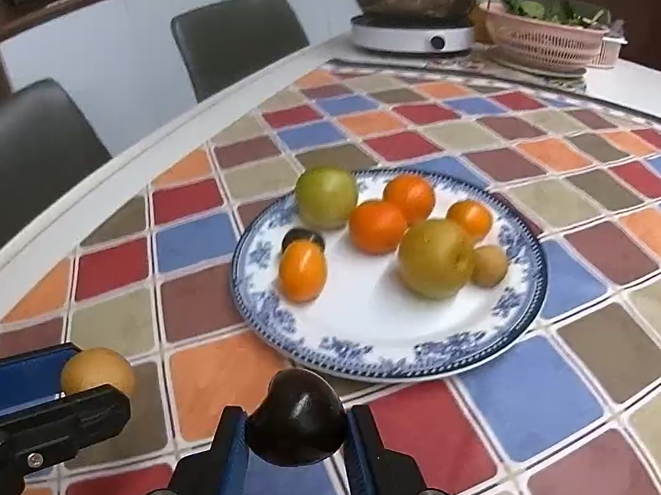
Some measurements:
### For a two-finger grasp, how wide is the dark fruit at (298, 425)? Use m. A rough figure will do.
Just about 0.02 meters.

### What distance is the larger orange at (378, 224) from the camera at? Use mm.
Around 290 millimeters.

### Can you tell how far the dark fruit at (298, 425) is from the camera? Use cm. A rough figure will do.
It's 11 centimeters away.

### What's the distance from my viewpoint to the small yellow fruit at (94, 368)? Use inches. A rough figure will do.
I'd estimate 5 inches.

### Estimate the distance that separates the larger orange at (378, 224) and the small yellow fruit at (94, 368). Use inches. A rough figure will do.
8 inches

